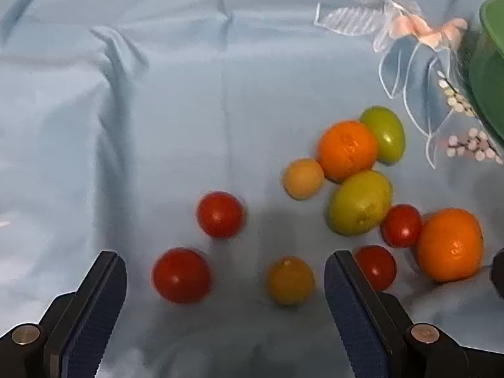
> Rotate the picture 90 degrees clockwise. Does the orange at column 450, row 247 end up below or above the green fruit at column 358, row 207?
A. above
B. below
B. below
> To check whether a tray fits between them, you run a ruler from the orange at column 450, row 247 toward the red tomato at column 183, row 281. Which way in the picture does it point, left or right?
A. right
B. left
B. left
> Shifting my gaze from the green fruit at column 358, row 207 to the red tomato at column 183, row 281 in this shot, do my eyes move left or right?
A. left
B. right
A. left
